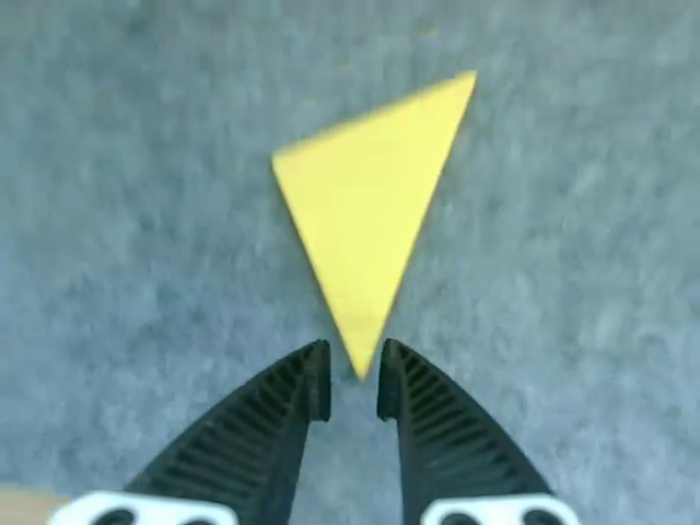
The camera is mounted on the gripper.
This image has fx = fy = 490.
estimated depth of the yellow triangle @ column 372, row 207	6.1 inches.
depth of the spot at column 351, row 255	6.0 inches.
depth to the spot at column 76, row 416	5.9 inches.
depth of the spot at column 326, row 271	5.9 inches.
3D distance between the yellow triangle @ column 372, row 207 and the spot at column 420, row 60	2.2 inches.
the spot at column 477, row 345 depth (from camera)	5.7 inches.
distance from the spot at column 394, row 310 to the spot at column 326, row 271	0.9 inches.
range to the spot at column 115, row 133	6.6 inches.
